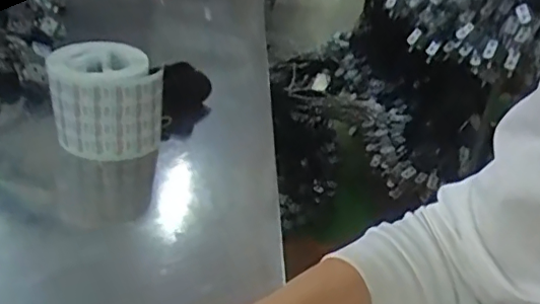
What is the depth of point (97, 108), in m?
0.644
